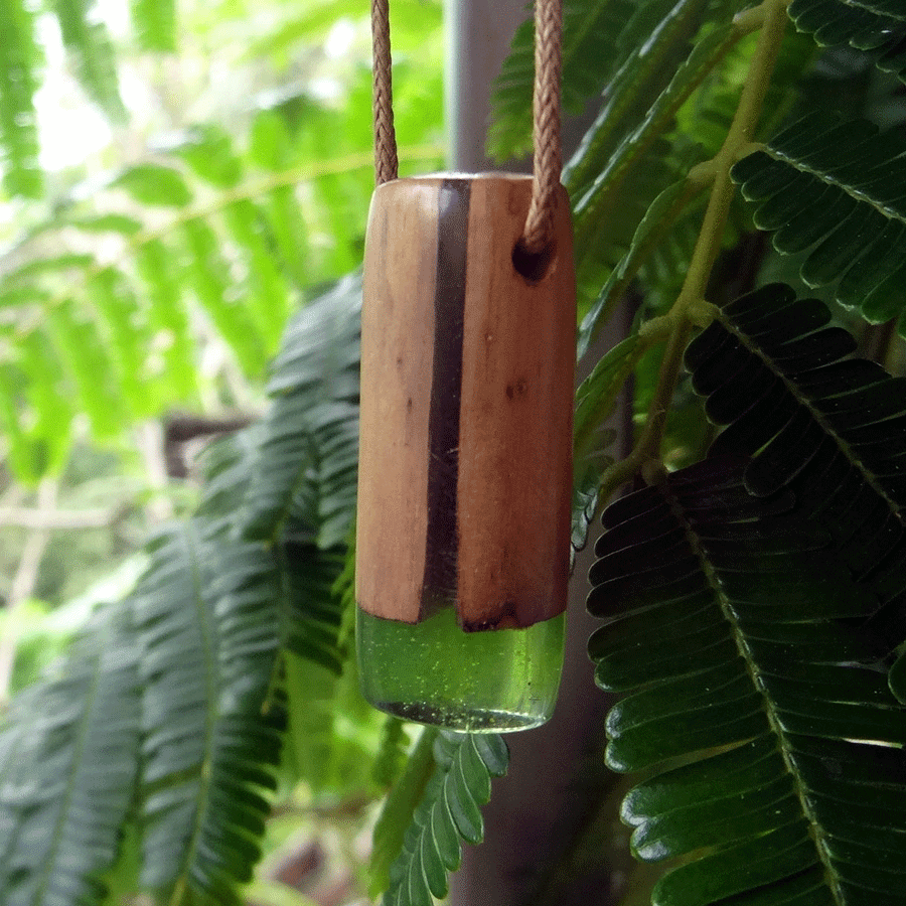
> I want to know how far the driftwood pendant at (465, 408) is from the camera. Answer in inches.
4.2 inches
> How far is the driftwood pendant at (465, 408) away from the green resin bottom at (460, 671), in inches?
0.8 inches
> Distance from camera to the green resin bottom at (460, 671): does it exceed 1.7 inches?
yep
> Give me the depth of point (853, 599). Answer in inches.
4.3 inches
> In three-dimensional space, how far apart are point (836, 516) and point (730, 605), in inches?
0.4 inches
> From the camera, how far is point (730, 605), in inches?
4.4 inches
> I'd like the distance from the camera to point (440, 384). Answer in inches.
4.2 inches
> Camera-to-point (836, 516) range, in inches?
4.3 inches
